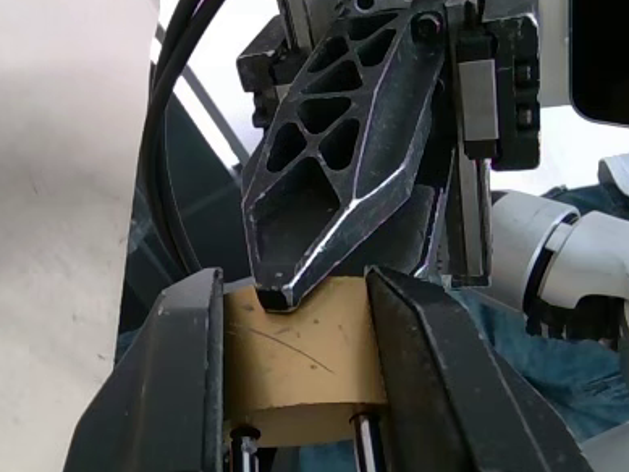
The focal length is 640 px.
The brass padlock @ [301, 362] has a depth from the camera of three inches.
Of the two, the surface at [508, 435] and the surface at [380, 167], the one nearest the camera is the surface at [508, 435].
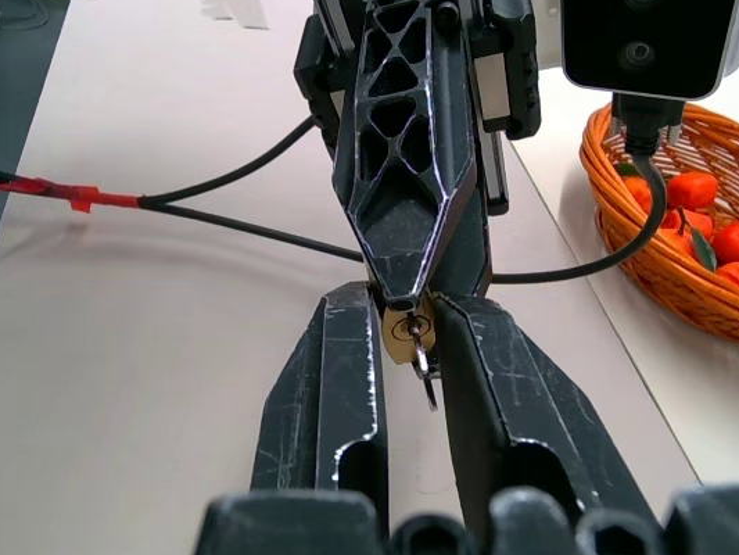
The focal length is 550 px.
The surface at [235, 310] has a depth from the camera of eleven inches.
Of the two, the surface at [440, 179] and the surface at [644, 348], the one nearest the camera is the surface at [440, 179].
